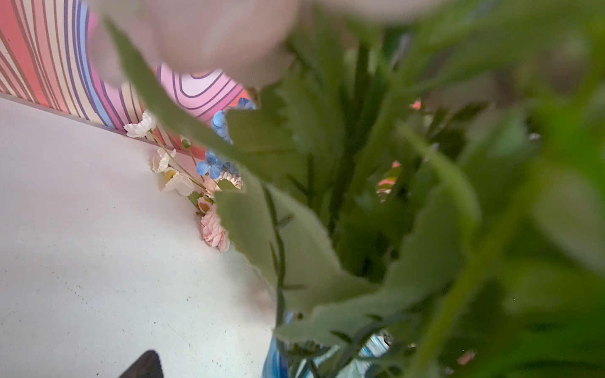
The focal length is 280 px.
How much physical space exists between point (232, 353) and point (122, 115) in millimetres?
419

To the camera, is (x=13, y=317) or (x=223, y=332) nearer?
(x=13, y=317)

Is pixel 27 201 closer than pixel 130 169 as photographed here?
Yes

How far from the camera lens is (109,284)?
281 mm

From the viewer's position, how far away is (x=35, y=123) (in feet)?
1.150

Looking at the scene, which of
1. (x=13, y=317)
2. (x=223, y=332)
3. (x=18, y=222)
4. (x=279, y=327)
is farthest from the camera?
(x=223, y=332)

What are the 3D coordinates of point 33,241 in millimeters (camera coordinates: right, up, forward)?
(-269, -48, 255)

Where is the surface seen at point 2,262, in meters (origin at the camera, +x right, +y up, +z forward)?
(-0.269, -0.061, 0.225)

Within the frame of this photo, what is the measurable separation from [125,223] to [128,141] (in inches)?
7.17

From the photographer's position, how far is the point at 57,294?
24.0 cm

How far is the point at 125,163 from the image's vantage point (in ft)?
1.386

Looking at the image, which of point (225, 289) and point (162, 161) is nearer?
point (225, 289)

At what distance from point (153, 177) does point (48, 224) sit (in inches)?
7.09

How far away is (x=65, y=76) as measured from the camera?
40.0cm

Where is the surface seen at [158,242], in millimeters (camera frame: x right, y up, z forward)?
(-199, -69, 368)

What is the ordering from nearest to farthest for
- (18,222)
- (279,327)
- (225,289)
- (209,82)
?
(279,327), (18,222), (225,289), (209,82)

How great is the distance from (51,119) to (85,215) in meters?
0.166

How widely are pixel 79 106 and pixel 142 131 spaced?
10.1 centimetres

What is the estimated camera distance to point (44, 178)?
0.309 m

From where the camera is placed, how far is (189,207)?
46.4 cm

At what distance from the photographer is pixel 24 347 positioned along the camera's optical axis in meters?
0.199

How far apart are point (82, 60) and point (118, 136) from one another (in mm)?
111

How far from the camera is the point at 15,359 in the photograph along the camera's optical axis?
0.191 meters
